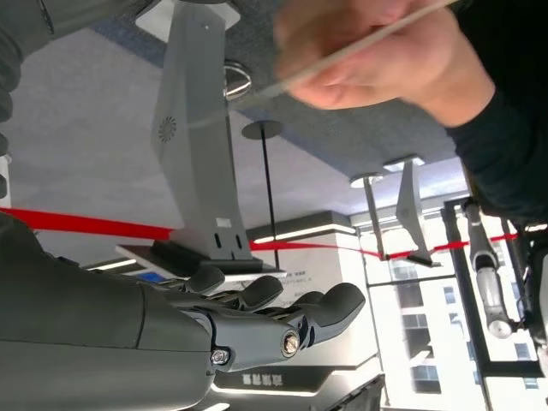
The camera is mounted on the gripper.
The distance from the camera to the spot at pixel (181, 251) is 1.19 metres.
Measured point to point, the spot at pixel (247, 124) and the spot at pixel (539, 310) are 2.02 metres apart.
In this image, the depth of the spot at pixel (247, 124) is roughly 2.73 metres.
Looking at the spot at pixel (153, 37) and the spot at pixel (175, 178), the one further back is the spot at pixel (153, 37).
Along the camera's viewing axis, the spot at pixel (500, 162) is 0.66 metres out.
Along the camera's viewing axis, the spot at pixel (209, 196) is 1.27 metres out.
The spot at pixel (209, 196) and the spot at pixel (181, 251) sit about 0.21 metres from each other.
